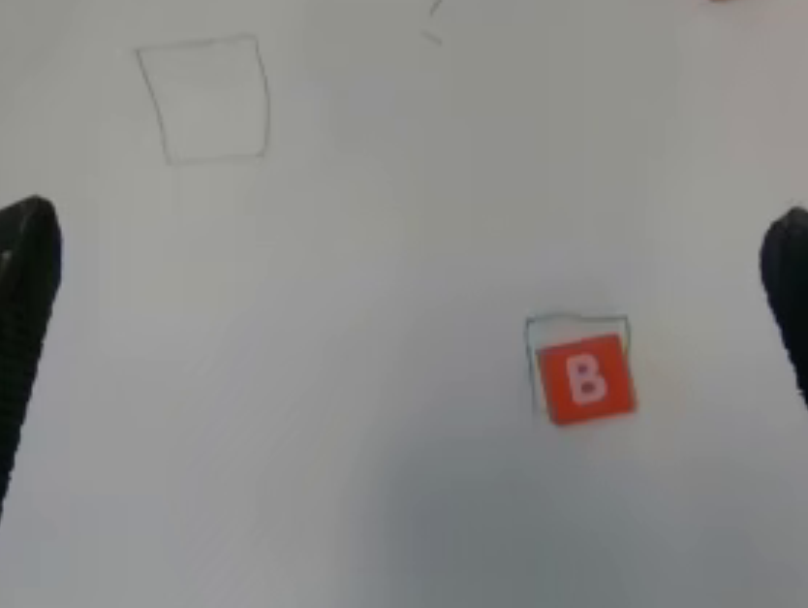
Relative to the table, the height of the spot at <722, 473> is 0.0 centimetres.
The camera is 36.9 centimetres above the table.
